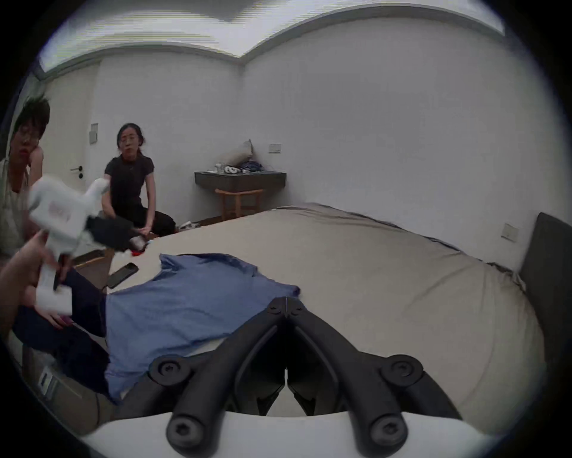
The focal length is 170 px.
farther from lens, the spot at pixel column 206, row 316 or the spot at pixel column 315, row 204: The spot at pixel column 315, row 204.
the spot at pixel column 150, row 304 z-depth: 33.3 cm.
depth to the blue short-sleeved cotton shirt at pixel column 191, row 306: 37.0 cm.
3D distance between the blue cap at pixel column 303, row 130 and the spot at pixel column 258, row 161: No blue cap in this image.
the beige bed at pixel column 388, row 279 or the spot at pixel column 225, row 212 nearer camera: The beige bed at pixel column 388, row 279.
